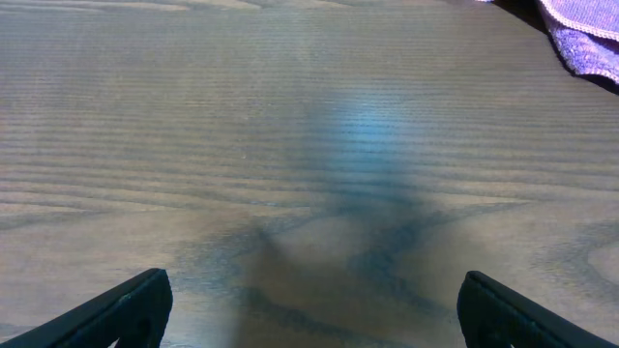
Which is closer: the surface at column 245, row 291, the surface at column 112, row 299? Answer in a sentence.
The surface at column 112, row 299 is closest.
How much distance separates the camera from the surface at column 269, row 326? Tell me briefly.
Roughly 0.162 m from the viewpoint.
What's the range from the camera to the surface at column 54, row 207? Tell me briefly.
Depth: 0.191 m.
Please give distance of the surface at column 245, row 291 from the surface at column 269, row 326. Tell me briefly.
Roughly 0.022 m in a straight line.
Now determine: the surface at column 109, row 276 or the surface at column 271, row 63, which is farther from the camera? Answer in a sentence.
It's the surface at column 271, row 63.
